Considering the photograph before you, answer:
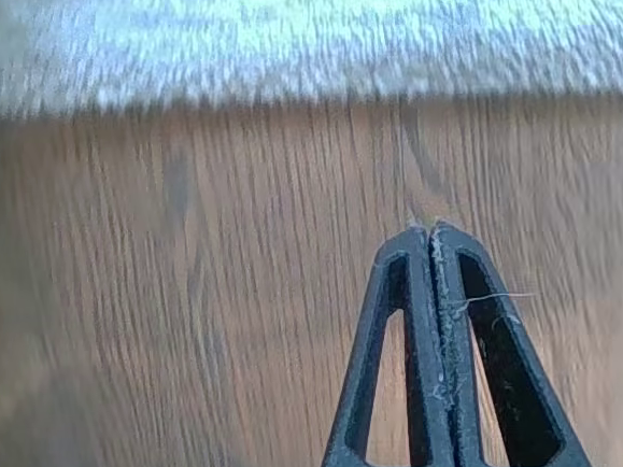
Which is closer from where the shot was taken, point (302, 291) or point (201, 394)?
point (302, 291)

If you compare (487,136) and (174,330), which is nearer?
(487,136)

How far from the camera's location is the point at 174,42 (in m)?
0.38

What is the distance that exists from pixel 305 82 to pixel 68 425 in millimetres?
306

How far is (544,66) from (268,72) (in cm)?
14.4

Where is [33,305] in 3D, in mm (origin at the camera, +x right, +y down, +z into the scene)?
(-183, 49, 475)

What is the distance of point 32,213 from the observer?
1.479 feet

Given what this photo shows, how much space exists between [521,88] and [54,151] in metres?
0.27

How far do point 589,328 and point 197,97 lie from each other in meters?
0.26

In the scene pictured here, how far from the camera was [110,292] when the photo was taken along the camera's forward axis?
1.506 feet

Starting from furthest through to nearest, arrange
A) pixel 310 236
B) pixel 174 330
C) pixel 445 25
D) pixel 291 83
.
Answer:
pixel 174 330, pixel 310 236, pixel 291 83, pixel 445 25

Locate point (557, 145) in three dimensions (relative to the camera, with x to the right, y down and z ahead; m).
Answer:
(0.132, -0.047, 0.365)

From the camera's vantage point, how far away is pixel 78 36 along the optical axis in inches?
15.47

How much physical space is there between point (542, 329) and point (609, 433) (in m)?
0.08

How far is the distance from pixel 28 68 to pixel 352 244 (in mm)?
205

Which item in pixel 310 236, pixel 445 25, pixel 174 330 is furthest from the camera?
pixel 174 330

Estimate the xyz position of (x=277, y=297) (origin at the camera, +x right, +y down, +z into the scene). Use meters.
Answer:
(-0.021, 0.041, 0.434)

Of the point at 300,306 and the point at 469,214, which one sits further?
the point at 300,306

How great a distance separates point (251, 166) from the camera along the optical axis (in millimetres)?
409

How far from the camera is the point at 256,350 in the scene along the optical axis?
450 mm

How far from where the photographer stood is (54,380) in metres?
0.49

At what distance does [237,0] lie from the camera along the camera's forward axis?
14.53 inches

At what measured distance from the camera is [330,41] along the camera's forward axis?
36.5 centimetres
